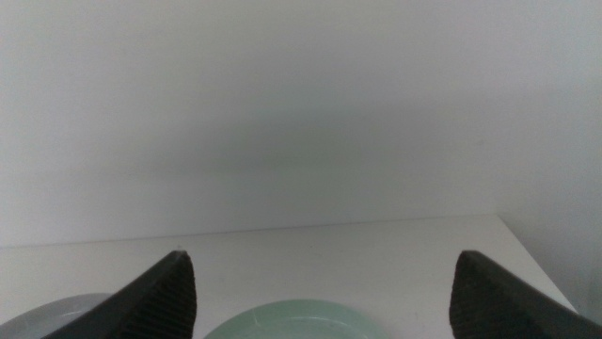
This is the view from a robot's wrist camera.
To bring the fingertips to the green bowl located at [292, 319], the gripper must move 15 millimetres left, 224 millimetres down and 261 millimetres forward.
